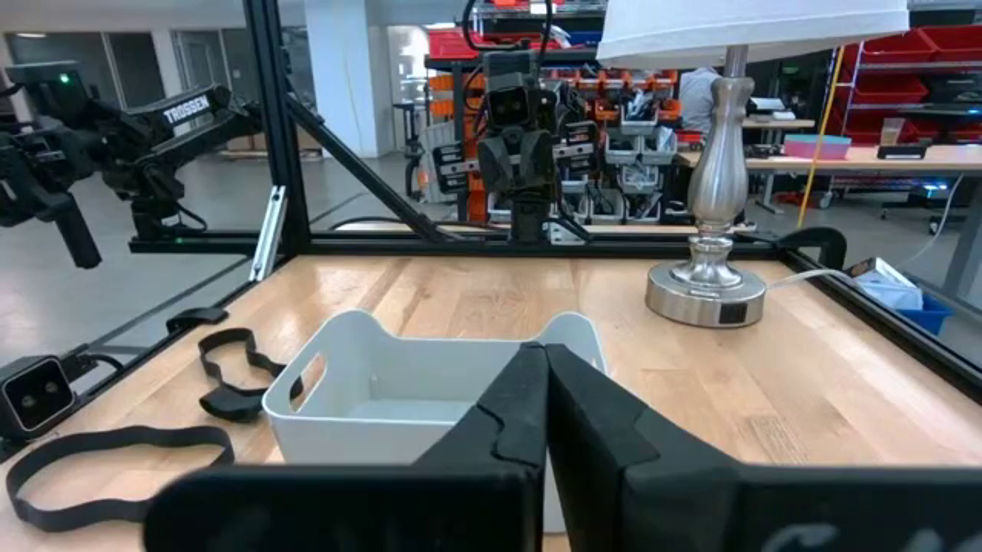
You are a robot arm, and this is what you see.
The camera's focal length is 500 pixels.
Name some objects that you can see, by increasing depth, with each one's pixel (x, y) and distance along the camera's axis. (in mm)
1. black strap: [106, 509]; 293 mm
2. black strap: [227, 402]; 382 mm
3. white plastic bin: [382, 397]; 398 mm
4. silver table lamp: [703, 290]; 523 mm
5. blue bin: [935, 312]; 1885 mm
6. white plastic bin: [665, 157]; 2116 mm
7. pink plastic container: [801, 146]; 2144 mm
8. white plastic bin: [614, 197]; 2337 mm
9. red storage bin: [444, 43]; 2504 mm
10. red storage bin: [913, 46]; 3518 mm
11. red storage bin: [863, 128]; 3559 mm
12. red storage bin: [869, 89]; 3566 mm

